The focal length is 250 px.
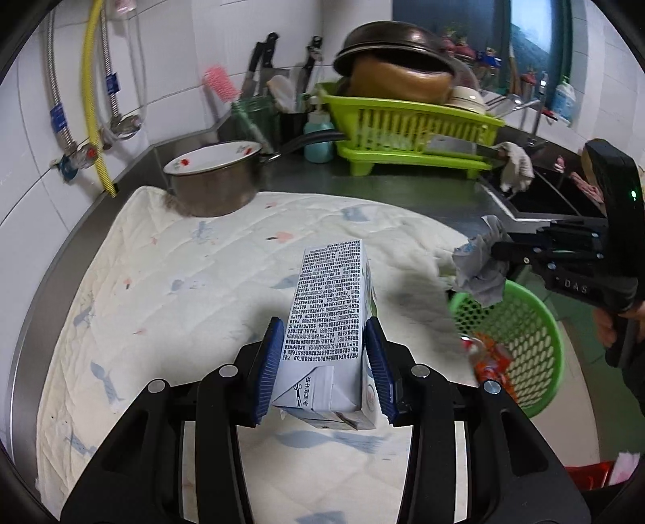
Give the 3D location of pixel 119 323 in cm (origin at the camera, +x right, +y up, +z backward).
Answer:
(-28.8, -8.8, -25.1)

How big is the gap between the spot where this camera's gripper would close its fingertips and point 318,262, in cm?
4.4

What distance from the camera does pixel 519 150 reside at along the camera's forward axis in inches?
15.99

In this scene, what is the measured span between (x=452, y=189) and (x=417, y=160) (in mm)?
106

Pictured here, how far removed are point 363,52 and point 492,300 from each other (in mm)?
466

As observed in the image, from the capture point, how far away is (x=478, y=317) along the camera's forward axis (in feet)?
1.46

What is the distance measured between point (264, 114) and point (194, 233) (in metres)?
0.33

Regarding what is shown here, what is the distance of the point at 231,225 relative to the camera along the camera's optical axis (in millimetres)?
385

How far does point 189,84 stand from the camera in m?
0.37

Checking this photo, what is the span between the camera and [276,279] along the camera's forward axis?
309 mm

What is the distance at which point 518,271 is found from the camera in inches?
18.25

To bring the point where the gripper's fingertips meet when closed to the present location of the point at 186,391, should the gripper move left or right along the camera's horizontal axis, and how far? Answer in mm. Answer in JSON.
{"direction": "left", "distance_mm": 49}

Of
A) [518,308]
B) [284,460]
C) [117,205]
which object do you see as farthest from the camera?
[518,308]

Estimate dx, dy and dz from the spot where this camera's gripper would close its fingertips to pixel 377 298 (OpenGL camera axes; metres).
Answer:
(0.063, -0.009, -0.156)

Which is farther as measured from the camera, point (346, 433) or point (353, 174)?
point (353, 174)

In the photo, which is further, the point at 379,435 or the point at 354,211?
the point at 354,211

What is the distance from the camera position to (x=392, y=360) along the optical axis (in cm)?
8.4

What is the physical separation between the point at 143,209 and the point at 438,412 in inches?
20.75

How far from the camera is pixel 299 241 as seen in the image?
356 millimetres

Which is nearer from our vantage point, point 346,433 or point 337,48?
point 346,433

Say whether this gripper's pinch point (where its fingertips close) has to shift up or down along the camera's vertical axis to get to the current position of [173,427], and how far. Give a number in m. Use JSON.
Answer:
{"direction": "down", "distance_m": 0.018}

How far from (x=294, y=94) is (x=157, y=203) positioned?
0.42 metres

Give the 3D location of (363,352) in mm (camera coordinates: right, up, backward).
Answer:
(17, -42, -107)

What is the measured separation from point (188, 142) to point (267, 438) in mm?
570

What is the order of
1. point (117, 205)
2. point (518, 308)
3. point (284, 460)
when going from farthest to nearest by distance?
point (518, 308) > point (117, 205) > point (284, 460)

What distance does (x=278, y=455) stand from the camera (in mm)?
169

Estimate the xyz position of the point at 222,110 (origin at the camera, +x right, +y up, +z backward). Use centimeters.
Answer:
(-25.3, 37.3, -49.6)
